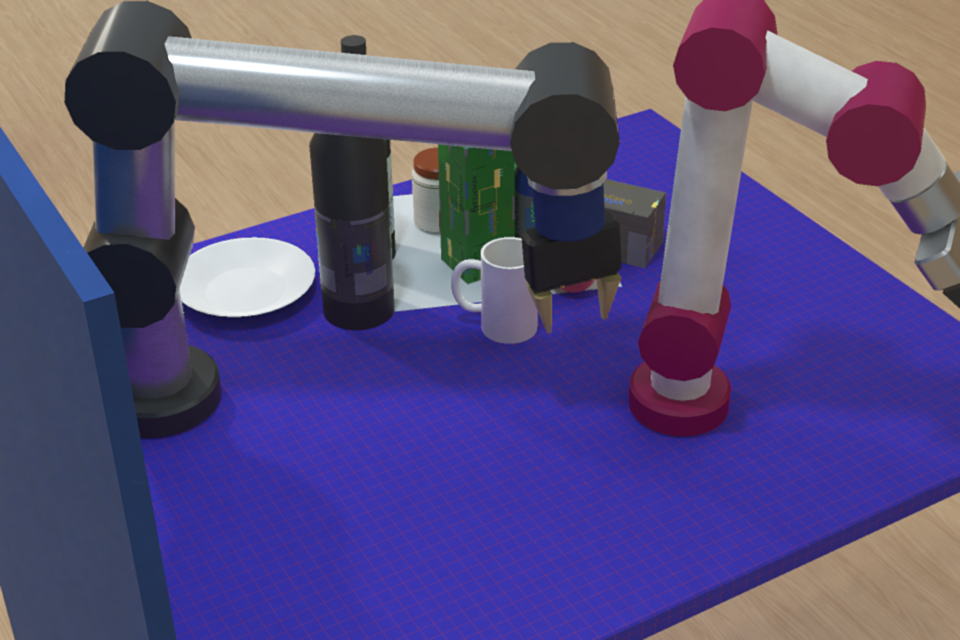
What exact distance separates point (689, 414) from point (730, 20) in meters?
0.451

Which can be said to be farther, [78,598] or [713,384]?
[713,384]

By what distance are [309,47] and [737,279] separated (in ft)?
8.314

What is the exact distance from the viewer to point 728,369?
5.834 feet

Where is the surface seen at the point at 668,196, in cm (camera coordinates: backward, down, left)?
(-209.7, -16.9, -25.8)

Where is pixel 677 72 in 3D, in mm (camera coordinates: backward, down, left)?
(-1440, -233, -186)

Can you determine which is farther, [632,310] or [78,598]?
[632,310]

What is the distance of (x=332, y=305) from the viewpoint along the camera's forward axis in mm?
1839

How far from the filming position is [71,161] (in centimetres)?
372.4

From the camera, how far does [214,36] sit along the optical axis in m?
4.295

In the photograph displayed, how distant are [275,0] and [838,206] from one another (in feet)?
6.081

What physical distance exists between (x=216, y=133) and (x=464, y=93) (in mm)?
2444

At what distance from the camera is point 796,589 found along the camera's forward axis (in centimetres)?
253.2

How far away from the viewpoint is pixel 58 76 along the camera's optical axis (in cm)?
410.0

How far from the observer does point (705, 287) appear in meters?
1.589

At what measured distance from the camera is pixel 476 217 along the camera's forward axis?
1.877 metres

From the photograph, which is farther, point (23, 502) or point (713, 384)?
point (713, 384)
